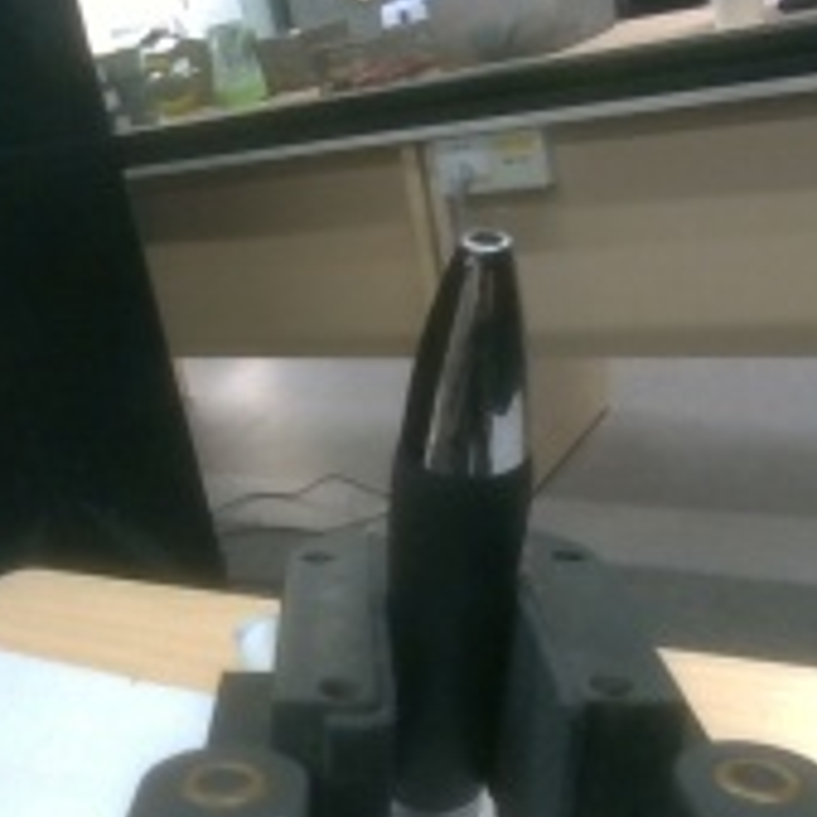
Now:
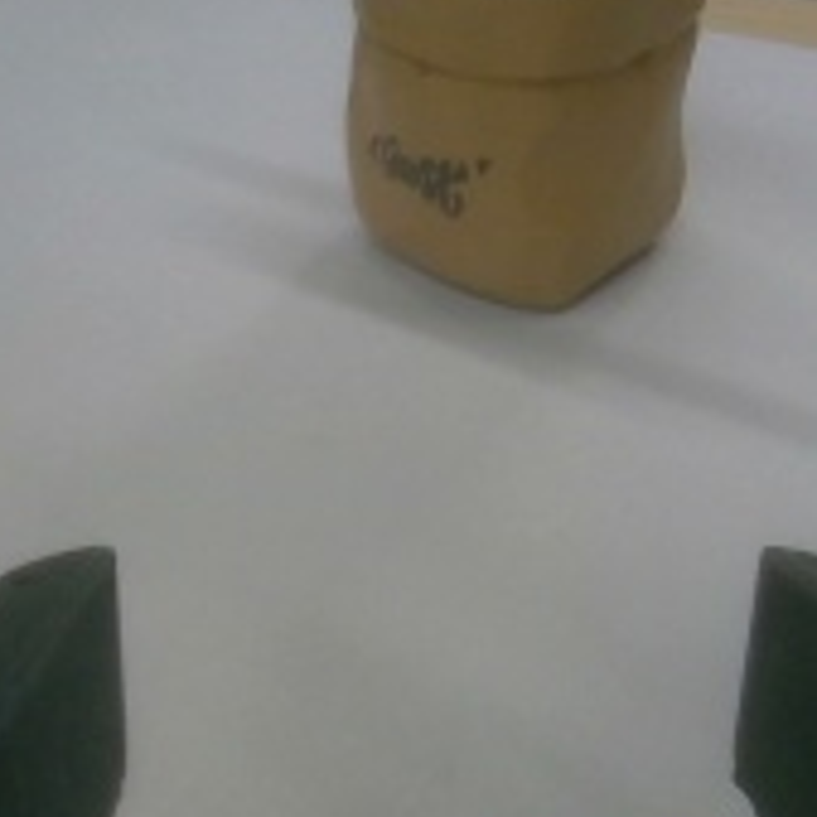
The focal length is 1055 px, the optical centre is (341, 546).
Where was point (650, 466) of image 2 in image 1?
out of view
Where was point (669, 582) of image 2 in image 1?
out of view
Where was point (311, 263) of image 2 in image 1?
out of view
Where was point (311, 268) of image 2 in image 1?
out of view
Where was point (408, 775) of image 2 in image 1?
out of view
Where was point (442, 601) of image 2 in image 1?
out of view
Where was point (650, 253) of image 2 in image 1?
out of view
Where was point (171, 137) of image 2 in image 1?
out of view
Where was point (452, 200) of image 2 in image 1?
out of view
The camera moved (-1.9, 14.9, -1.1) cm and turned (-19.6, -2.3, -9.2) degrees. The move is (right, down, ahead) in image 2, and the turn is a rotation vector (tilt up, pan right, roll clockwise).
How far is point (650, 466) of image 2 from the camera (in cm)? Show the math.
In image 1: out of view, so can't triangulate
Depth by eye ~ 22.0 cm
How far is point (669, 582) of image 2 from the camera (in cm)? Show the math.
In image 1: out of view, so can't triangulate
Depth by eye ~ 19.9 cm
